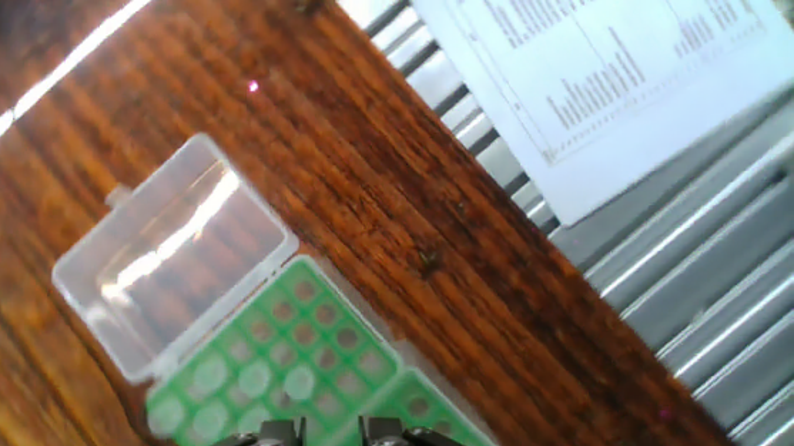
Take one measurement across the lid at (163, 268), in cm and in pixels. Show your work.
Physical size ≈ 15.5 cm
Endpoints: (93, 333), (252, 188)
Size in the image = √((252 - 93)² + (333 - 188)²) = 215 px
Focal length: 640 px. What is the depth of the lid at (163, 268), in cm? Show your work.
Depth = focal length · physical size / size in the image = 640 · 15.5 / 215 = 46.1 cm
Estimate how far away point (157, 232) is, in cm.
45.8
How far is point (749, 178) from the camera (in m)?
0.437
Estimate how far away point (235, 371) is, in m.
0.328
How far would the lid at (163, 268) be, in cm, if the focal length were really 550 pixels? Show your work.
Depth = focal length · physical size / size in the image = 550 · 15.5 / 215 = 39.7 cm
